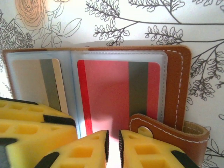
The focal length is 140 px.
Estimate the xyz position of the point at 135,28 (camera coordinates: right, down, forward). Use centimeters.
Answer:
(1.2, -3.1, 7.6)

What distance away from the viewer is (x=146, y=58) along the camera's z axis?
7.2cm

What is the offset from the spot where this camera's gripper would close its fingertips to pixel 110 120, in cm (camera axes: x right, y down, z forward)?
(-0.3, -1.0, 0.0)

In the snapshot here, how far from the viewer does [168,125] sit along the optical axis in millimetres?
76

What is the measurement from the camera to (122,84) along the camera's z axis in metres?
0.08

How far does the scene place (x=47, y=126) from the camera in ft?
0.25

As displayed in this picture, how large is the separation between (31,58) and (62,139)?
0.220 feet

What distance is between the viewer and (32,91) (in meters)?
0.12

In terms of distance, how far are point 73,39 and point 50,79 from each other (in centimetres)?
3.4

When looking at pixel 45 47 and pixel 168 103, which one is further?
pixel 45 47

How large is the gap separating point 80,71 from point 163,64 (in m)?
0.05

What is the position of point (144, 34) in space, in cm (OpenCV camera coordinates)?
(1.7, -2.7, 7.5)

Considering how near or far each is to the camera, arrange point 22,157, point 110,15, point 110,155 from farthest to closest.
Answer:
point 110,155 > point 110,15 > point 22,157

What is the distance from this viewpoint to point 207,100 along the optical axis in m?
0.07

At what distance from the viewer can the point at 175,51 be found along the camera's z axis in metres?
0.07

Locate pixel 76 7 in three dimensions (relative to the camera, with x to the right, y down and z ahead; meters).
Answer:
(-0.025, -0.051, 0.091)

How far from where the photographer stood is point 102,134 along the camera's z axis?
3.20 inches

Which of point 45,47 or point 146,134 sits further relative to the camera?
point 45,47

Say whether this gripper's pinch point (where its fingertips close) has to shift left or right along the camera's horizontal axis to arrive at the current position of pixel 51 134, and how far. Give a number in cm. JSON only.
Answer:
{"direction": "left", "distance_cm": 3.3}

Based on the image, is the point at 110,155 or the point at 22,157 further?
the point at 110,155

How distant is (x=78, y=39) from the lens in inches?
3.81

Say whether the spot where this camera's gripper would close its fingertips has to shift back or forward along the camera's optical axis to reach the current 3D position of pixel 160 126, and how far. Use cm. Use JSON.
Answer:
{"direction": "back", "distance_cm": 2.2}

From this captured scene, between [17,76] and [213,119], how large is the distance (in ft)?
0.47

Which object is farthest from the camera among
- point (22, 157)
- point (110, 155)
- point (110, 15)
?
point (110, 155)

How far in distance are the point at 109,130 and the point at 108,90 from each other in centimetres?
3.0

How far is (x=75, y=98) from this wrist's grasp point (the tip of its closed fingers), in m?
0.04

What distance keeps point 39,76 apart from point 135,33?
7.8 cm
